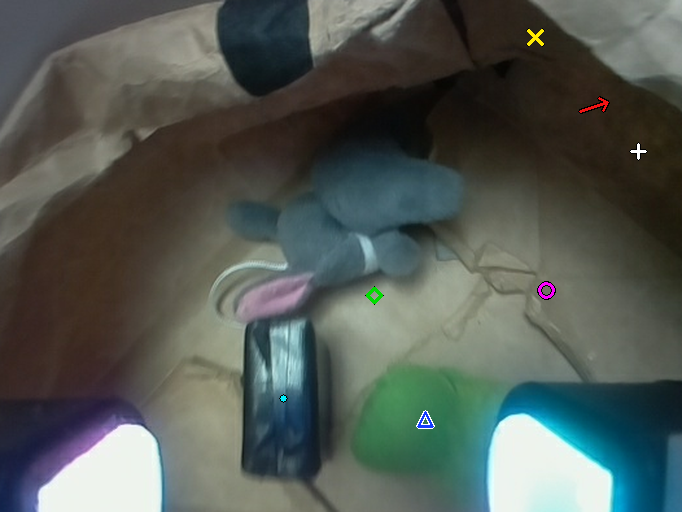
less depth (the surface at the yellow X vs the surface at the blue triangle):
surface at the yellow X
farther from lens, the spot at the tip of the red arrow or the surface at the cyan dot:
spot at the tip of the red arrow
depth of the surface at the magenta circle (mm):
161
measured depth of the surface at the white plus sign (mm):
151
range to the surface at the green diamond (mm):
171
